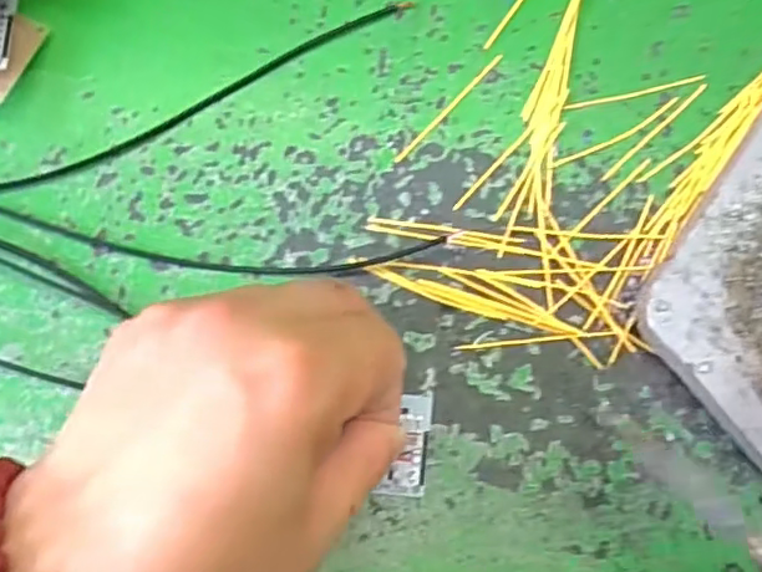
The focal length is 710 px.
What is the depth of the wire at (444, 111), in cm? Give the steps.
Edges: (395, 162), (502, 56)
Real span ≈ 5.2 cm
Apparent span = √((502 - 395)² + (162 - 56)²) = 151 px
Depth = focal length · real span / apparent span = 710 · 5.2 / 151 = 24.5 cm
